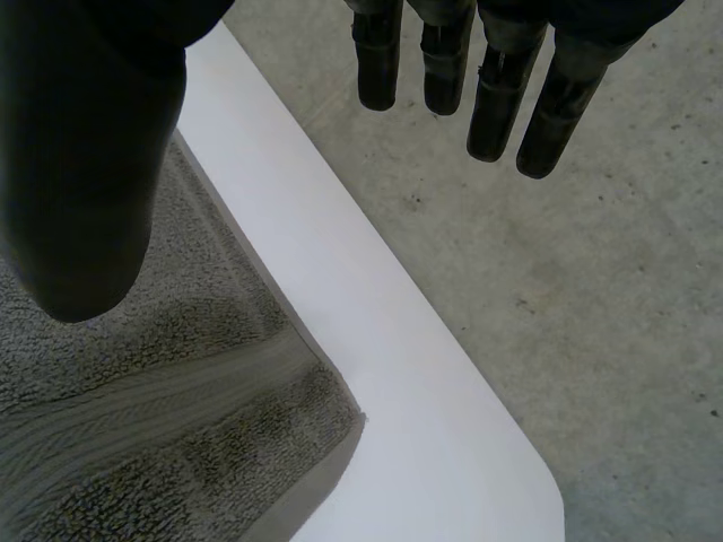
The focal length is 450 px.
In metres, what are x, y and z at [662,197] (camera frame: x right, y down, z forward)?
(0.360, -0.083, 0.521)

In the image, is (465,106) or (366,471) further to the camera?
(465,106)

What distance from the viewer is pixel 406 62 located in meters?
0.623

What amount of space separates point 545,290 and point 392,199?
0.246 meters

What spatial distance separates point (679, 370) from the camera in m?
0.535

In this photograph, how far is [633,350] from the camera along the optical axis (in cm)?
55.3

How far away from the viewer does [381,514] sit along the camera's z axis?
1.151ft

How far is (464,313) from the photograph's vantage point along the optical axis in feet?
2.081

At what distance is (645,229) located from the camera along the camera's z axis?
1.744 ft

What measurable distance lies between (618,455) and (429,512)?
13.26 inches

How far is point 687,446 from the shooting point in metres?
0.541

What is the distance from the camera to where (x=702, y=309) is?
518 mm

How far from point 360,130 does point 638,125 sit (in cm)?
35.9

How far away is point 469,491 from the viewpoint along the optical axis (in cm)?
44.5

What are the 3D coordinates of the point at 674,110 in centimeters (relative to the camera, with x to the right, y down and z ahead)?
(36.4, -18.1, 50.5)

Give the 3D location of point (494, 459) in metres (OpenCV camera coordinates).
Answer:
(0.160, 0.224, 0.518)

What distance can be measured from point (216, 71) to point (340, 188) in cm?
23.4

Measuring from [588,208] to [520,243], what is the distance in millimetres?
91

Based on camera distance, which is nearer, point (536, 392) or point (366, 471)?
point (366, 471)

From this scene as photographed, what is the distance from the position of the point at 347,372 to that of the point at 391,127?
0.377 meters
